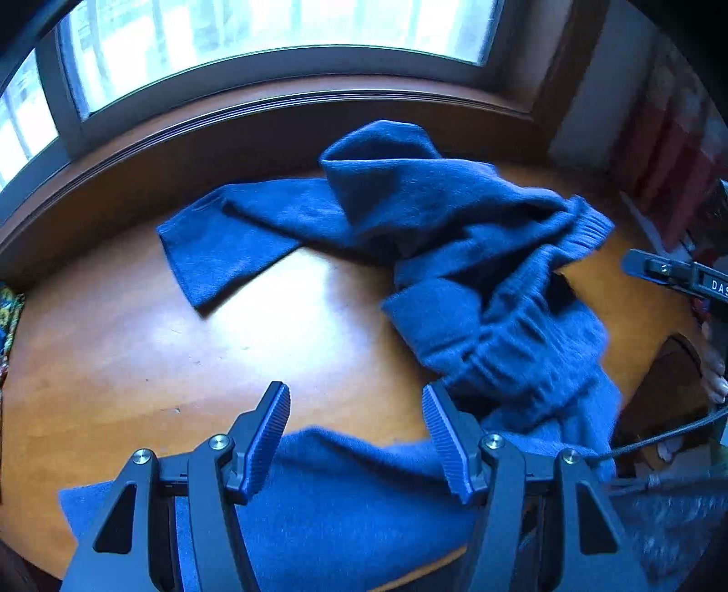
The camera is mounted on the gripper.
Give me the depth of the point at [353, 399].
0.179m

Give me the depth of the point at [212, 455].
0.062m

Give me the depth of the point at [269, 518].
0.133m

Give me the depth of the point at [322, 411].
0.173m

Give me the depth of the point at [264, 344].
0.191m

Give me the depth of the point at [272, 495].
0.141m

